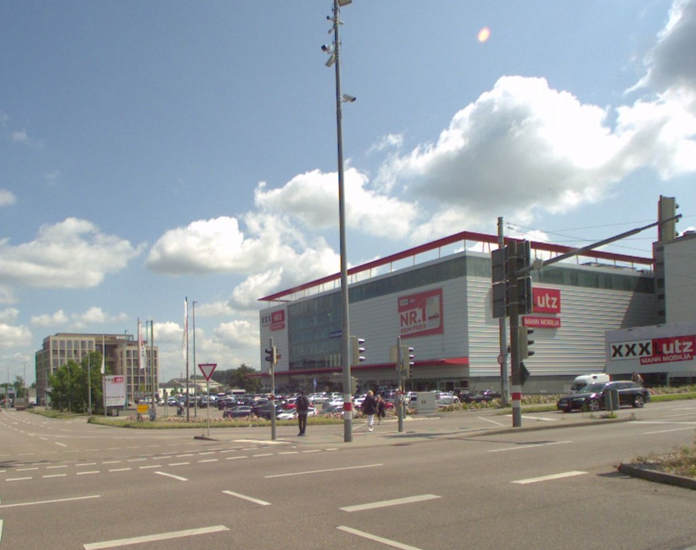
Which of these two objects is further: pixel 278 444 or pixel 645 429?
pixel 645 429

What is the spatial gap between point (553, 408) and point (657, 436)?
61.9ft

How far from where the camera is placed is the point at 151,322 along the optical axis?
172ft

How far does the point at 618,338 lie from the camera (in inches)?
2306

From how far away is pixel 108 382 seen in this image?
236ft

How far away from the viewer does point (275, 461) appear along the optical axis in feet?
38.8

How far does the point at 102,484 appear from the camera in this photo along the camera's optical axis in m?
9.00

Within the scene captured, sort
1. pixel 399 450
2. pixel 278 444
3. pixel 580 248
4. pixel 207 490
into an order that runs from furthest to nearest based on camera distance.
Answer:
pixel 580 248 → pixel 278 444 → pixel 399 450 → pixel 207 490

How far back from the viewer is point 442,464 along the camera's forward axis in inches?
410

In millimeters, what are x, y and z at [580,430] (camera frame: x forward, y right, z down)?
(17317, 6657, 4613)

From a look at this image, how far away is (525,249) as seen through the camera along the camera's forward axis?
20541 mm

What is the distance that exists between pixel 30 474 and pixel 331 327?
9690 millimetres

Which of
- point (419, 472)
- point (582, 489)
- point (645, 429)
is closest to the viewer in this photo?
point (582, 489)

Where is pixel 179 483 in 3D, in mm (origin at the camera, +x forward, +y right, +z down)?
(9023, -2972, 3588)

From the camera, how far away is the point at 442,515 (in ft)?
20.1

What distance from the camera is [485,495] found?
7276mm

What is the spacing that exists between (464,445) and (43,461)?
36.5 ft

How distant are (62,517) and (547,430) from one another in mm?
15234

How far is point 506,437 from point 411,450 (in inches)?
146

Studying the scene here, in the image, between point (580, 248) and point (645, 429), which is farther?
point (580, 248)

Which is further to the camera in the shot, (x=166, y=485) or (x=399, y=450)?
(x=399, y=450)

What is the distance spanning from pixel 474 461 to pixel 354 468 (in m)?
2.28

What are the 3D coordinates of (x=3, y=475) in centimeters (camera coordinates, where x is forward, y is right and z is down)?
(1087, -778, 435)
